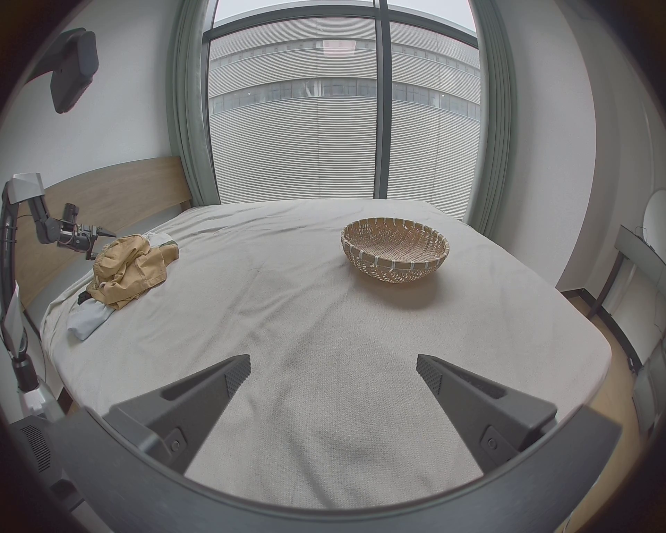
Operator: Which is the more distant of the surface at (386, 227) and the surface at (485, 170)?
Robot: The surface at (485, 170)
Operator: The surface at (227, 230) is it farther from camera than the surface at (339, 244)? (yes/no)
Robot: Yes
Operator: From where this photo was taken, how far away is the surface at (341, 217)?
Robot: Approx. 83.3 centimetres
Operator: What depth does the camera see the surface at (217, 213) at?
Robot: Approx. 102.3 centimetres
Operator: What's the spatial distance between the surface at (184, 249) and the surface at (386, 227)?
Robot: Approx. 76.7 centimetres
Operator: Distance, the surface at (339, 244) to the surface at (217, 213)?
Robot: Approx. 93.4 centimetres
